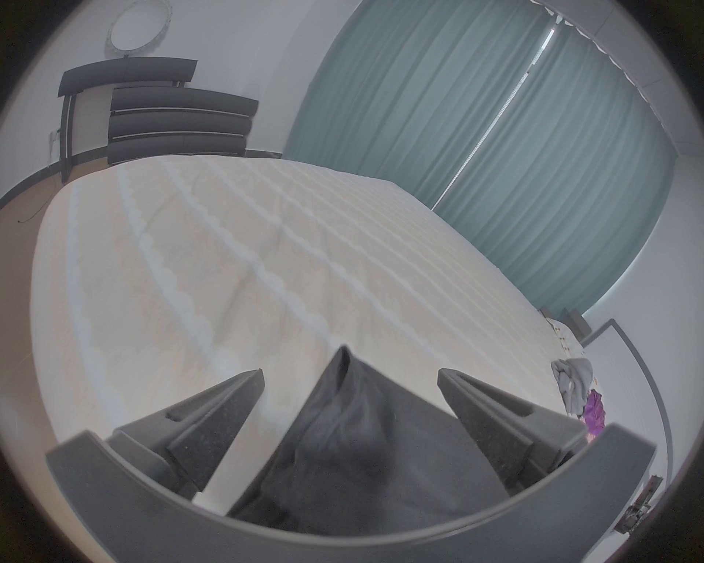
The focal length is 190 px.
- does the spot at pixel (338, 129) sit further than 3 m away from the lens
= No.
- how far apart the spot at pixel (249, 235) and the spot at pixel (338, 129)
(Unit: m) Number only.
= 1.81
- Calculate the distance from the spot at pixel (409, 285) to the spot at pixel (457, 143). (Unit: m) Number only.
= 1.46
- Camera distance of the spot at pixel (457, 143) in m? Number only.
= 1.08
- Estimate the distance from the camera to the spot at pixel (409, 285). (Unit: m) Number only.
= 0.28
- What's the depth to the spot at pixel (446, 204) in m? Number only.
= 1.30
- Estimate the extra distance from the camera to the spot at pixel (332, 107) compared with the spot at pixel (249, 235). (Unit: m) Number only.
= 1.16
